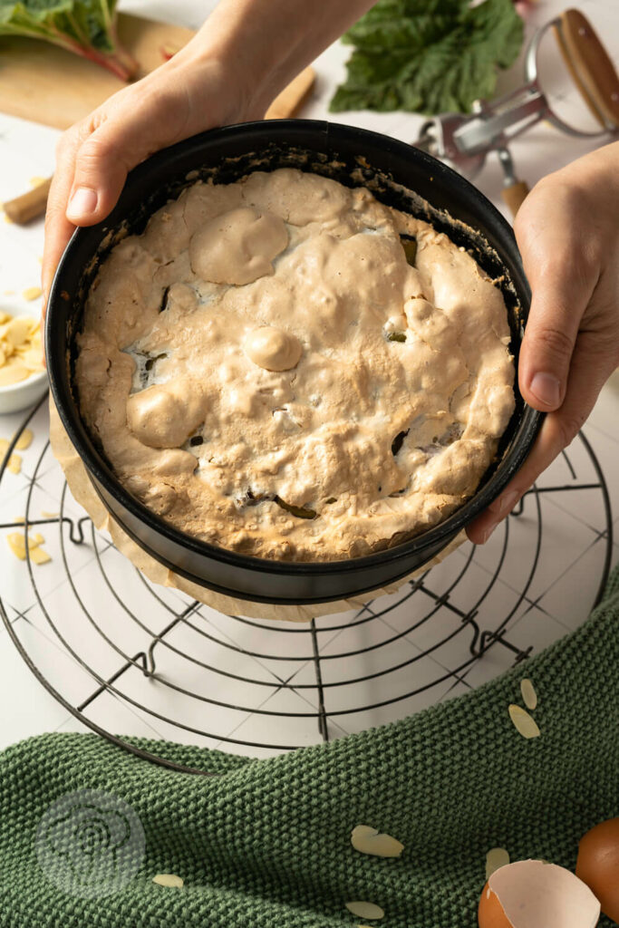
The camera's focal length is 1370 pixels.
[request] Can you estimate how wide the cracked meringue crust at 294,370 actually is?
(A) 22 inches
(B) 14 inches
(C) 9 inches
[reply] (C) 9 inches
